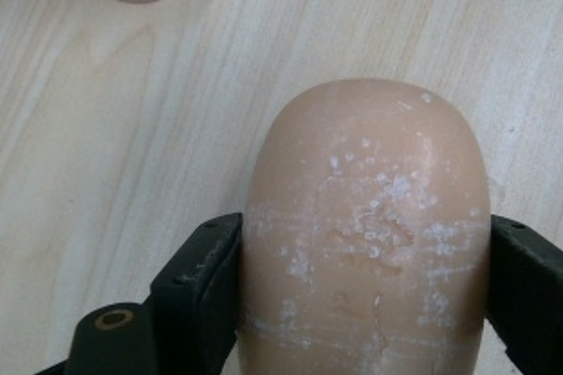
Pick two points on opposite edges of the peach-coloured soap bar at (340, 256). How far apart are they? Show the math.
Real size ≈ 5.2 cm
Edge pixels: (244, 252), (488, 263)
Size in pixels = √((488 - 244)² + (263 - 252)²) = 244 px
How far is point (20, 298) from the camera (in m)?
0.13
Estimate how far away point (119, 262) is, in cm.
12.9
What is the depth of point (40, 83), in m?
0.13
